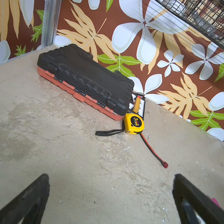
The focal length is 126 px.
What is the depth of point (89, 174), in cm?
23.2
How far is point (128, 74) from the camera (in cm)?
57.2
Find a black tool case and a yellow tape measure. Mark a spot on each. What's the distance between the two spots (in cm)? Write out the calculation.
Black tool case: pixel (86, 81), depth ≈ 32.5 cm
Yellow tape measure: pixel (134, 123), depth ≈ 35.2 cm
Gap across the image ≈ 16.6 cm
Depth gap = 35.2 - 32.5 = 2.7 cm
Straight-line distance = √(gap across the image² + depth gap²) = √(16.6² + 2.7²) = 16.8 cm
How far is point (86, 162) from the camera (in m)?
0.24
